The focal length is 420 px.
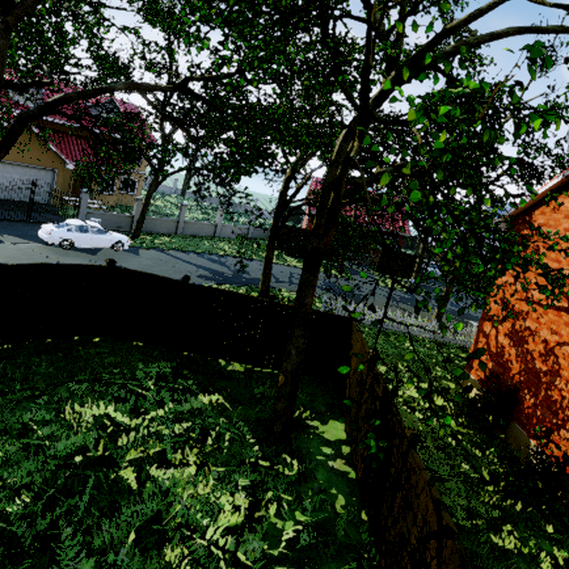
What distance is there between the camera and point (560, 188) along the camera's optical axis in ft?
41.2

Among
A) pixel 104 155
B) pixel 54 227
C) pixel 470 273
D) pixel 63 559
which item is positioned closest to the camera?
pixel 63 559

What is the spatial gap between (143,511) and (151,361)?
6.17m

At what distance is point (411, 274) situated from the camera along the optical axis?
37.1 metres

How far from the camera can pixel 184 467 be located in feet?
33.0

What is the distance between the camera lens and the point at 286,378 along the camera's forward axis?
10.7 m

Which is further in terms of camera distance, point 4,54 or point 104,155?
point 104,155

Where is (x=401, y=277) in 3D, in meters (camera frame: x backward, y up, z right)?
(-37.21, 0.81, 10.68)

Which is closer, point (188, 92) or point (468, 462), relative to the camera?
point (188, 92)

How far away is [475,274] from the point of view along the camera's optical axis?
871 centimetres

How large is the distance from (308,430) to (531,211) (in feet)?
34.4

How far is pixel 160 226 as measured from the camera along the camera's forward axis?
3284 cm

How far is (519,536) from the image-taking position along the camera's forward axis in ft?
31.6

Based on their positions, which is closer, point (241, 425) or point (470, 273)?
point (470, 273)

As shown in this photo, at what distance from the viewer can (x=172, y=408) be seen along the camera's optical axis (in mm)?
11380

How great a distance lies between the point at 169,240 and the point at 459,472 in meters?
25.6

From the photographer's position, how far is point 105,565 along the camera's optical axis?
7.60m

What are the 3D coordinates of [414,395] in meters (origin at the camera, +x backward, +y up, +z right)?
(-14.99, -3.81, 4.65)

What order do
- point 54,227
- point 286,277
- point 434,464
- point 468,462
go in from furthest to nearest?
point 286,277, point 54,227, point 468,462, point 434,464

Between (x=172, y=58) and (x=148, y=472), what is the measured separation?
518 inches

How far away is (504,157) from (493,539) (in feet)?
28.3

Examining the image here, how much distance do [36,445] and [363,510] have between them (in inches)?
277

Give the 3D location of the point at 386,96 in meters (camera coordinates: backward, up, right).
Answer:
(-9.06, 4.36, 2.36)
